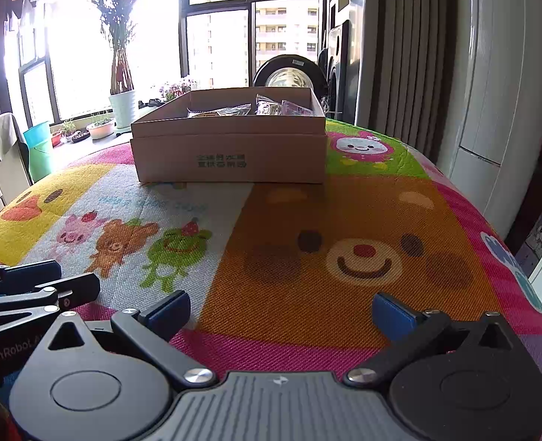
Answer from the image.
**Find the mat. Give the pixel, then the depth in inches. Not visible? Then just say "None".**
(314,208), 9.2 in

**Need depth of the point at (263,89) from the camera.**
around 14.8 in

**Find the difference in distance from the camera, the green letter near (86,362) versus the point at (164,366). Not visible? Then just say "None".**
None

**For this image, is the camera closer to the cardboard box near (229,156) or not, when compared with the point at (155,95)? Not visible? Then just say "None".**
yes

